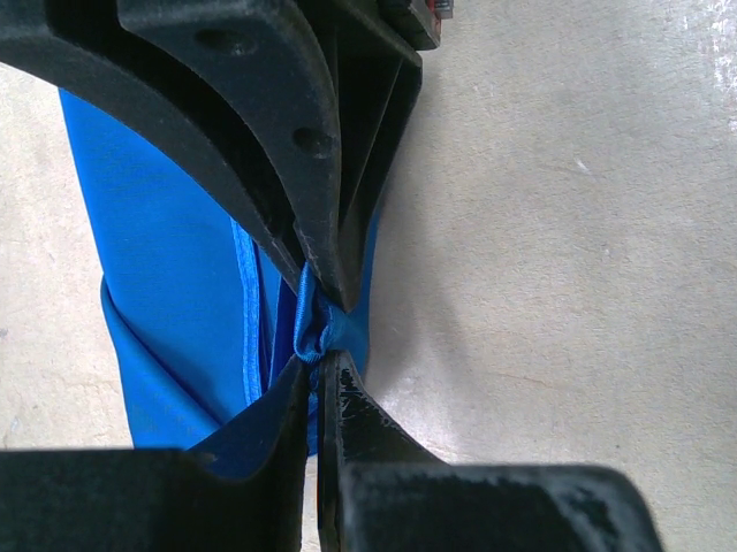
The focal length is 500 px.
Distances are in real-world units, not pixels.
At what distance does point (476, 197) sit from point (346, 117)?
0.06 metres

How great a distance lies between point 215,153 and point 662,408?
0.15 m

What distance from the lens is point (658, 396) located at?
16.0 cm

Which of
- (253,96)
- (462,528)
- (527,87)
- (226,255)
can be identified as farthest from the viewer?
(226,255)

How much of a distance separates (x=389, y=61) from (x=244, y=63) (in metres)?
0.06

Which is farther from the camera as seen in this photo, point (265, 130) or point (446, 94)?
point (446, 94)

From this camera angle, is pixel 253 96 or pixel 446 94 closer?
pixel 253 96

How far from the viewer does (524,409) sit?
0.573ft

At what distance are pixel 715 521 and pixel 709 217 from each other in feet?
0.31

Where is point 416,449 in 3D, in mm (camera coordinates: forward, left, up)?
(83, -8, -29)

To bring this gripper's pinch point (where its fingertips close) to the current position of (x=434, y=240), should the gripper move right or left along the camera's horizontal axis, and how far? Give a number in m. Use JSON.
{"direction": "right", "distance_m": 0.037}

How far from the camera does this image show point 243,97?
0.08 m

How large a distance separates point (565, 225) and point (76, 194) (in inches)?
8.79

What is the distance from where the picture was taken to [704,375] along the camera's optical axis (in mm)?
155

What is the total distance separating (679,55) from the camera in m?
0.15

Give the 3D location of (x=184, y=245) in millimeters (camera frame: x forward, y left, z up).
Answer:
(202, 76, 13)

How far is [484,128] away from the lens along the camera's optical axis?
0.17 metres

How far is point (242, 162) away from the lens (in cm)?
11.0

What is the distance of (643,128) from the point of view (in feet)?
0.51

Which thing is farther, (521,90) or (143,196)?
(143,196)

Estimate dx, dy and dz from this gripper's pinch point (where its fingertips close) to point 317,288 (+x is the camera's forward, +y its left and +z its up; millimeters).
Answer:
(0, 2, 23)

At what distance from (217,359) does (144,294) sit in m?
0.04

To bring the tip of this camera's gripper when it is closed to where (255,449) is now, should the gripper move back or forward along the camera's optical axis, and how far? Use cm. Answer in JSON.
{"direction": "back", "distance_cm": 6.7}

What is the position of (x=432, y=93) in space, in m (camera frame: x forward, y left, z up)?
(0.176, -0.022, 0.064)

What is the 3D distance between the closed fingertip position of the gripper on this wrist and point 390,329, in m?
0.05

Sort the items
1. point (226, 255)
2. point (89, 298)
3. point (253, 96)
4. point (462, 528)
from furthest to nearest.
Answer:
point (89, 298)
point (226, 255)
point (253, 96)
point (462, 528)

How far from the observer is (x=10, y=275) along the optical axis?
26.1 centimetres
